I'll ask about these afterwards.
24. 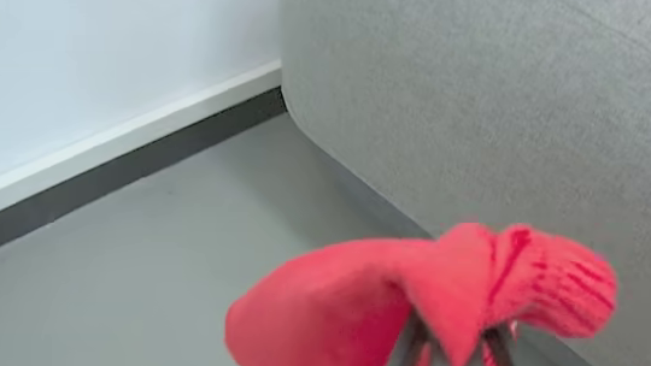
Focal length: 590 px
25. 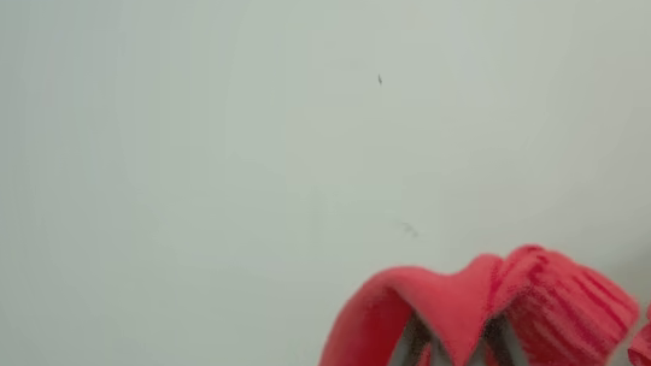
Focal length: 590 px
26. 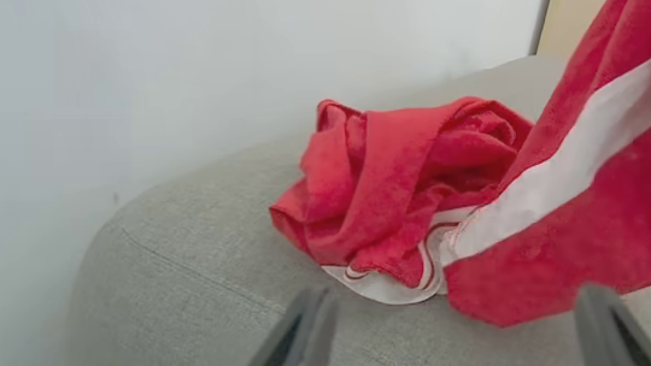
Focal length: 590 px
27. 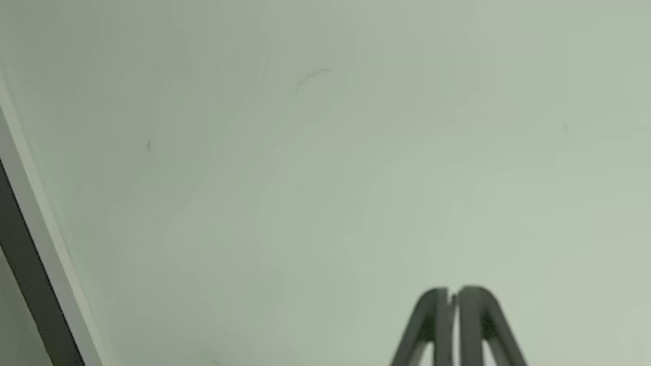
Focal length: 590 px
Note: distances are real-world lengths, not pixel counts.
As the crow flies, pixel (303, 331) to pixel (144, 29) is 0.373 m.
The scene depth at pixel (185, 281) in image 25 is 0.566 m.
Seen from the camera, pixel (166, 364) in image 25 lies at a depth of 0.569 m.
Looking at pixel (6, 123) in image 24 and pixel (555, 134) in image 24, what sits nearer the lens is pixel (555, 134) in image 24.
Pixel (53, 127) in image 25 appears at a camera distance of 0.500 m.
